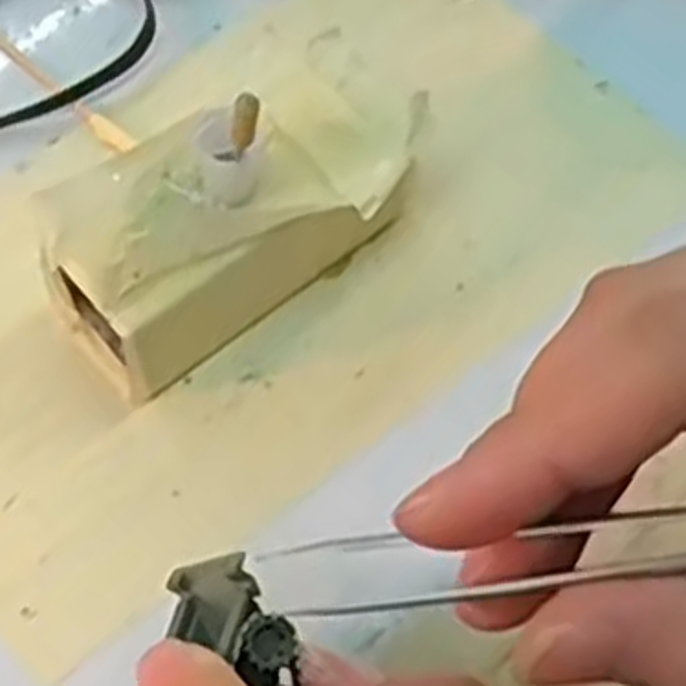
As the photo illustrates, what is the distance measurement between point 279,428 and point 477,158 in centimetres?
8.6

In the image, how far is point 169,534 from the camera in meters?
0.26

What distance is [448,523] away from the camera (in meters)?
0.17

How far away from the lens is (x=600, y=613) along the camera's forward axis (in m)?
0.17

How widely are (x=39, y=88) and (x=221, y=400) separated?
0.10 m

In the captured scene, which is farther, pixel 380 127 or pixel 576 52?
pixel 576 52

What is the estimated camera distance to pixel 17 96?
31.0 cm

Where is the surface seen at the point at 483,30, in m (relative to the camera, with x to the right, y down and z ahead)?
(0.036, -0.080, 0.323)

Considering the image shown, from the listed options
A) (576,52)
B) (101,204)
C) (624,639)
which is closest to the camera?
(624,639)

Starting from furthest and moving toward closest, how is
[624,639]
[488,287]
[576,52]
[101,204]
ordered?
[576,52]
[488,287]
[101,204]
[624,639]

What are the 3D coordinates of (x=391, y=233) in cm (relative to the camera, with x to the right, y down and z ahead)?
(1.1, -2.6, 29.5)

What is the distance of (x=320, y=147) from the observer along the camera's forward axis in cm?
26.4

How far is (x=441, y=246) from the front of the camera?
294 millimetres

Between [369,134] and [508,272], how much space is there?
50 millimetres

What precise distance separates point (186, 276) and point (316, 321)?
43 mm

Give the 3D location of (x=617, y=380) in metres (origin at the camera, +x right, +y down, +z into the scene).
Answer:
(0.035, 0.005, 0.163)

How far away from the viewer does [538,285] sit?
28.8 cm

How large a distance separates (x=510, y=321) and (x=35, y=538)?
11.4 cm

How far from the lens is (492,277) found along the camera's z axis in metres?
0.29

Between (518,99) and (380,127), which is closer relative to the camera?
(380,127)

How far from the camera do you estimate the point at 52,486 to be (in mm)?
264

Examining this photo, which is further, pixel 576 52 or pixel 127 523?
pixel 576 52
